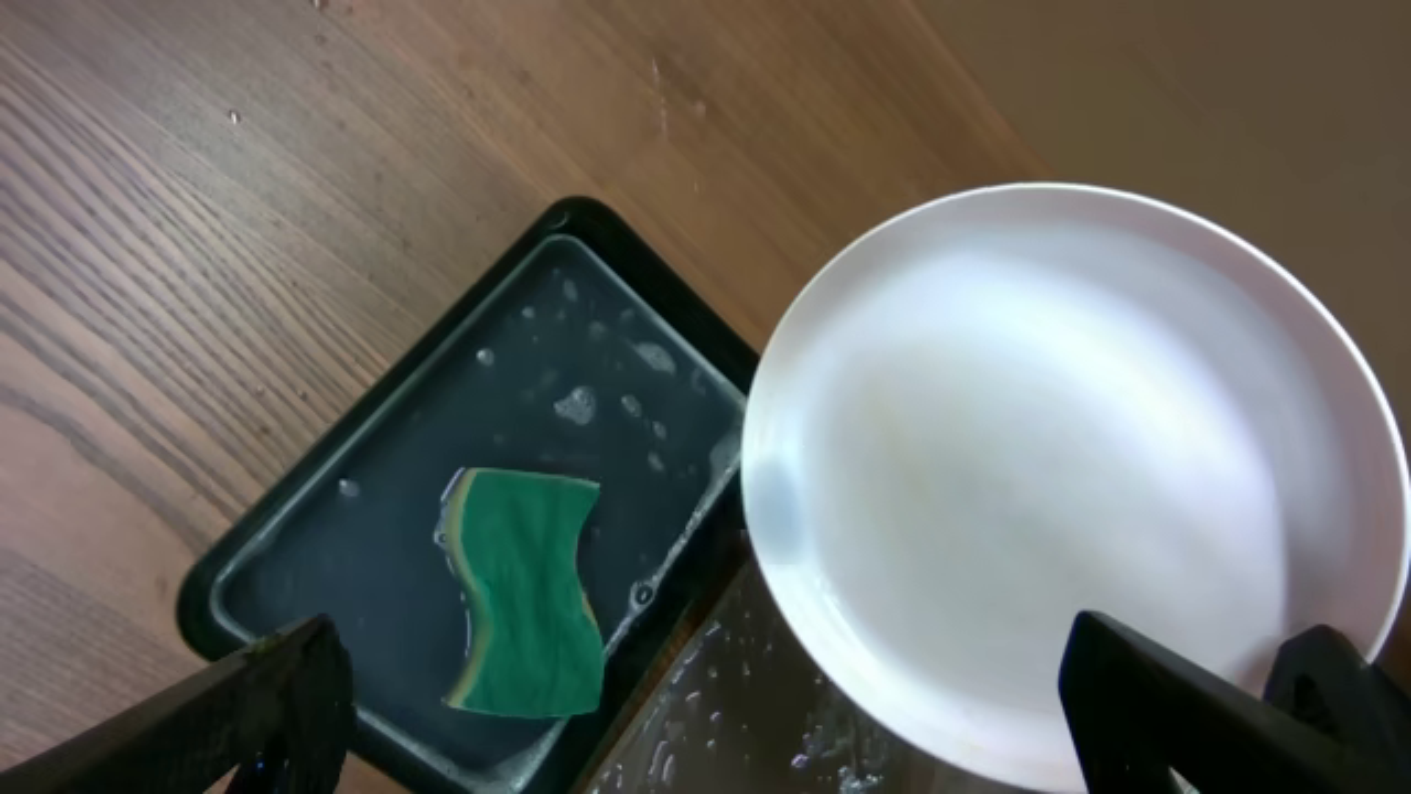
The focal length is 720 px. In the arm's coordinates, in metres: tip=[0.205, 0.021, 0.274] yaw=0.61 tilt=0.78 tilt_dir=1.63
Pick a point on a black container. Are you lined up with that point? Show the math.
Black container: pixel (331, 530)
Where the gripper would land, going straight down: (430, 561)
Offset right in the picture: about -0.044 m
Offset up in the picture: about 0.014 m
Picture right, in the arm's axes = (cos(yaw), sin(yaw)) = (cos(0.61), sin(0.61)) = (0.820, 0.573)
Picture up, in the arm's axes = (-sin(yaw), cos(yaw)) = (-0.573, 0.820)
Move = offset right * picture right + offset up * picture up = -0.044 * (0.820, 0.573) + 0.014 * (-0.573, 0.820) = (-0.044, -0.014) m
New position = tip + move = (0.205, 0.021) + (-0.044, -0.014) = (0.161, 0.007) m
Distance to move = sqrt((-0.044)^2 + (-0.014)^2) = 0.046 m
Lined up (within 0.02 m)? 0.046 >= 0.02, so no
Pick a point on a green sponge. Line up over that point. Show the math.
Green sponge: pixel (525, 592)
Where the gripper would land, going straight down: (430, 561)
Offset right in the picture: about 0.044 m
Offset up in the picture: about -0.015 m
Picture right, in the arm's axes = (cos(yaw), sin(yaw)) = (cos(0.61), sin(0.61)) = (0.820, 0.573)
Picture up, in the arm's axes = (-sin(yaw), cos(yaw)) = (-0.573, 0.820)
Move = offset right * picture right + offset up * picture up = 0.044 * (0.820, 0.573) + (-0.015) * (-0.573, 0.820) = (0.045, 0.013) m
New position = tip + move = (0.205, 0.021) + (0.045, 0.013) = (0.250, 0.034) m
Distance to move = sqrt(0.045^2 + 0.013^2) = 0.047 m
Lined up to begin with (within 0.02 m)? 0.047 >= 0.02, so no
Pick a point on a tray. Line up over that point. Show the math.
Tray: pixel (739, 706)
Where the gripper would land, going straight down: (430, 561)
Offset right in the picture: about 0.175 m
Offset up in the picture: about -0.083 m
Picture right, in the arm's axes = (cos(yaw), sin(yaw)) = (cos(0.61), sin(0.61)) = (0.820, 0.573)
Picture up, in the arm's axes = (-sin(yaw), cos(yaw)) = (-0.573, 0.820)
Move = offset right * picture right + offset up * picture up = 0.175 * (0.820, 0.573) + (-0.083) * (-0.573, 0.820) = (0.191, 0.032) m
New position = tip + move = (0.205, 0.021) + (0.191, 0.032) = (0.396, 0.053) m
Distance to move = sqrt(0.191^2 + 0.032^2) = 0.194 m
Lined up to begin with (within 0.02 m)? 0.194 >= 0.02, so no
